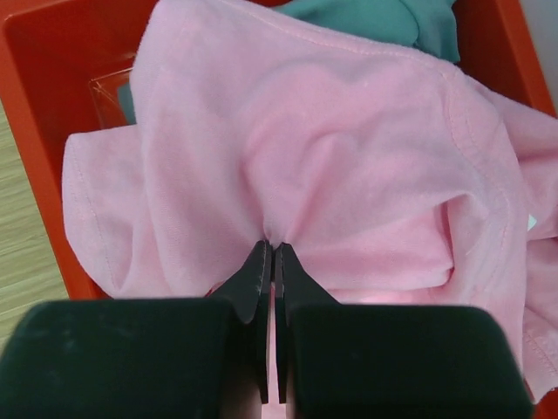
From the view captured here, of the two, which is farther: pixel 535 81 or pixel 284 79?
pixel 535 81

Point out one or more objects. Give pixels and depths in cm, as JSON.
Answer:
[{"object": "teal t-shirt", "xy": [384, 19], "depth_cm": 18.4}, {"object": "pink t-shirt", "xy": [331, 157], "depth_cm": 14.4}]

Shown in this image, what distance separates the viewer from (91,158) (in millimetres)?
176

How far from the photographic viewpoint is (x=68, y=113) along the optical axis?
8.35 inches

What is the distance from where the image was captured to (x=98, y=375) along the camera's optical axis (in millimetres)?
30

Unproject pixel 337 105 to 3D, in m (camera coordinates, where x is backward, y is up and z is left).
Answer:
(-0.149, 0.045, -0.025)

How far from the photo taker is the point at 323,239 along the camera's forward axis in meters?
0.139

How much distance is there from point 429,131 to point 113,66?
218mm

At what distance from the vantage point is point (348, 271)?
14.0cm

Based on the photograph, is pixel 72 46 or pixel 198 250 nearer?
pixel 198 250

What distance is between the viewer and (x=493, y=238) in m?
0.140

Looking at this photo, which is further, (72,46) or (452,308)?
(72,46)

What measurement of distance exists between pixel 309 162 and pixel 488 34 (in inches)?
6.22

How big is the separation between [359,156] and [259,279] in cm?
7.4

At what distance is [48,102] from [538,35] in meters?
0.292

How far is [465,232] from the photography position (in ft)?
0.457

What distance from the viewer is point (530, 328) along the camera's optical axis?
17.8cm

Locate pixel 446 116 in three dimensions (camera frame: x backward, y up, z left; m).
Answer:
(-0.149, 0.041, -0.073)
